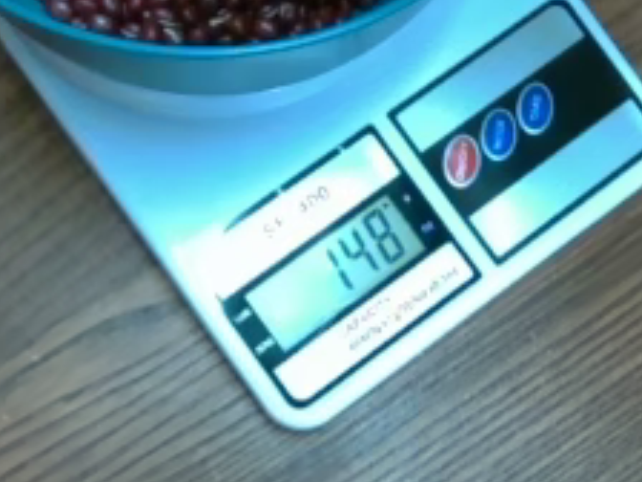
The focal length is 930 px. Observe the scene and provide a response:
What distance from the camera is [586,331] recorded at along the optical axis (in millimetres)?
289

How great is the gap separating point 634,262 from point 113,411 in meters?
0.168

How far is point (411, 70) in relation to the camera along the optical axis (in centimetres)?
28.3

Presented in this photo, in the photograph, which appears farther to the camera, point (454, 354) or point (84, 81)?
point (454, 354)

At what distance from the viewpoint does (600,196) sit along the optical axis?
285 mm

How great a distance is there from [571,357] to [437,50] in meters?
0.102

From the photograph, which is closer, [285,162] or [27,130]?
[285,162]

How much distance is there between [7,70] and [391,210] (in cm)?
13.2

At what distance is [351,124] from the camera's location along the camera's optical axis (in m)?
0.278

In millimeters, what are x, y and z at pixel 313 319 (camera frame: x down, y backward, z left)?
(23, -268, 2)

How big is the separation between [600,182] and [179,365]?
0.139 metres

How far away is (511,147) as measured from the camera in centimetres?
28.4

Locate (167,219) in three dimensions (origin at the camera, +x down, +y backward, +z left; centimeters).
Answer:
(-0.6, -26.9, 4.5)

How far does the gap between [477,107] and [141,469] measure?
14.7cm

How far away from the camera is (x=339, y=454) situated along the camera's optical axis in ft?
0.903

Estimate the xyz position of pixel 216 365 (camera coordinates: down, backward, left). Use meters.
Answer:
(0.038, -0.279, 0.032)

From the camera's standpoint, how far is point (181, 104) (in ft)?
0.834

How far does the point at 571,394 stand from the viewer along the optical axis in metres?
0.284

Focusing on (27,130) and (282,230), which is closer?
(282,230)

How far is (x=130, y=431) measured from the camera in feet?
0.895

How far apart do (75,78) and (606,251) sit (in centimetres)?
17.0
